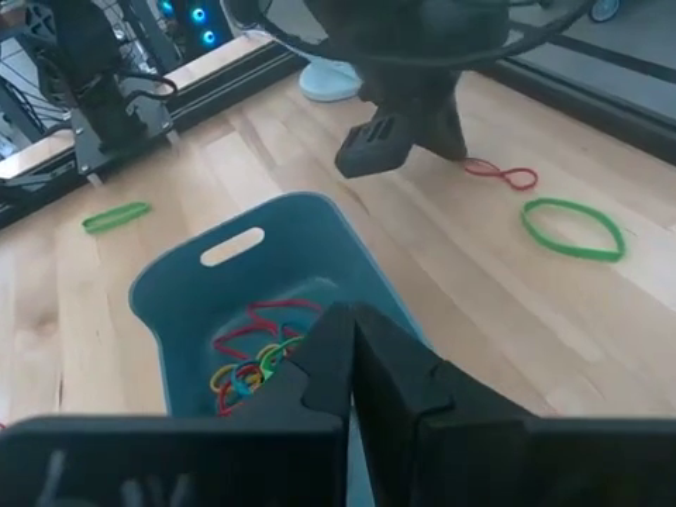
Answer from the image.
In camera coordinates, the surface at (x=413, y=454) has a depth of 6.6 centimetres.
The camera sees the surface at (x=313, y=340) at a depth of 8.1 centimetres.
The picture puts the surface at (x=218, y=209) at a depth of 44.5 centimetres.
Between the surface at (x=313, y=340) and the surface at (x=382, y=438), the distance is 2.1 centimetres.
Measured from the camera, the surface at (x=464, y=407) is 6.1 centimetres away.
The segment joining the surface at (x=413, y=454) and the surface at (x=464, y=407) has a length of 1.1 centimetres.
The real-world distance between the surface at (x=35, y=462) and the surface at (x=218, y=209) is approximately 42.7 centimetres.
